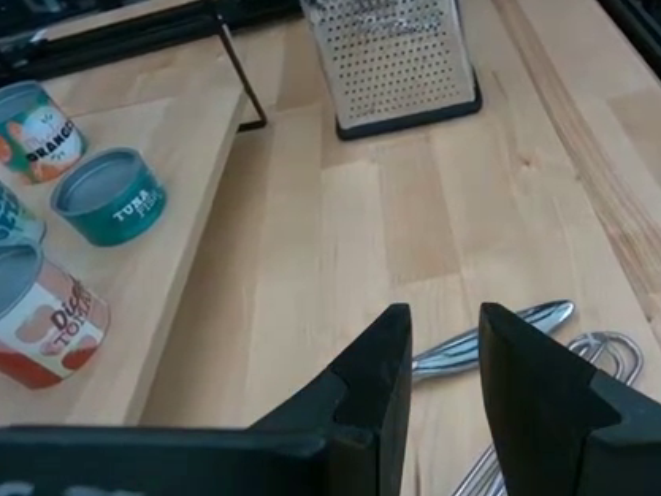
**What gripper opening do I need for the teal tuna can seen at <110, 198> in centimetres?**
Best guess: 6.0 centimeters.

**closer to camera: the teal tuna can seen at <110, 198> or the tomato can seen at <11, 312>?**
The tomato can, by the look of it.

